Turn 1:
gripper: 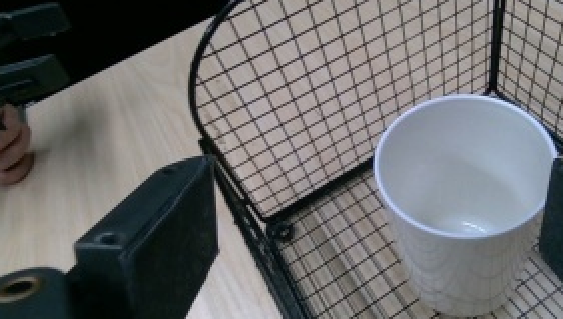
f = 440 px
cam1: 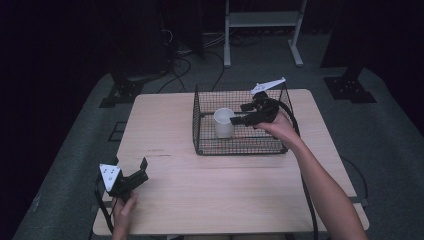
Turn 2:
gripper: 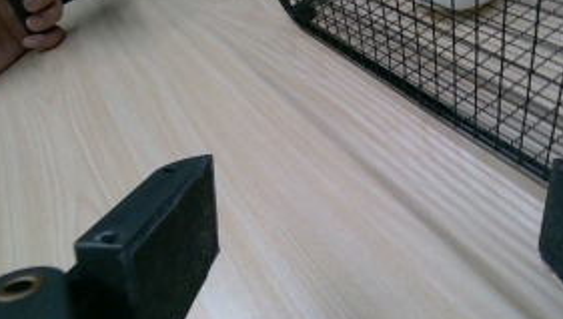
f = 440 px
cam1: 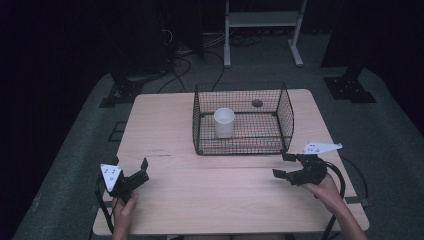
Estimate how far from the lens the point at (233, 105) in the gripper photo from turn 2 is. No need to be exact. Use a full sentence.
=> The camera is separated from the point at (233, 105) in the gripper photo from turn 2 by 298 millimetres.
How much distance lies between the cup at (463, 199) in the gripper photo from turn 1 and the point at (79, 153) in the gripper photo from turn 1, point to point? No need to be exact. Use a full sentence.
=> The cup at (463, 199) in the gripper photo from turn 1 and the point at (79, 153) in the gripper photo from turn 1 sit about 346 millimetres from each other.
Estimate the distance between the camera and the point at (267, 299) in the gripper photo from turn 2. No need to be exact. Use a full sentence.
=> Measured from the camera, the point at (267, 299) in the gripper photo from turn 2 is 192 millimetres away.
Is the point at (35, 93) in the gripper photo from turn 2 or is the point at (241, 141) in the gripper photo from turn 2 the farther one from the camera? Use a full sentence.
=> When the point at (35, 93) in the gripper photo from turn 2 and the point at (241, 141) in the gripper photo from turn 2 are compared by camera distance, the farther is the point at (35, 93) in the gripper photo from turn 2.
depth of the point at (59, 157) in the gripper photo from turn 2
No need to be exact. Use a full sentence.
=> From where the picture was taken, the point at (59, 157) in the gripper photo from turn 2 is about 321 millimetres away.
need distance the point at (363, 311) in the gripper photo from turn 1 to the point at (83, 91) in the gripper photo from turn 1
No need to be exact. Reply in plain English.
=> Straight-line distance, the point at (363, 311) in the gripper photo from turn 1 to the point at (83, 91) in the gripper photo from turn 1: 389 millimetres.
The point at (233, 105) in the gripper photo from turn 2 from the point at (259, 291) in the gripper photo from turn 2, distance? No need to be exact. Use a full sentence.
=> The direct distance between the point at (233, 105) in the gripper photo from turn 2 and the point at (259, 291) in the gripper photo from turn 2 works out to 141 millimetres.
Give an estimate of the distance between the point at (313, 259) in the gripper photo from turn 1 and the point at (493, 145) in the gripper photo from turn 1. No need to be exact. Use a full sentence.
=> The direct distance between the point at (313, 259) in the gripper photo from turn 1 and the point at (493, 145) in the gripper photo from turn 1 works out to 139 millimetres.
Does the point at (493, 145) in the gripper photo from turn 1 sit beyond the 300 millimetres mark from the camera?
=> no
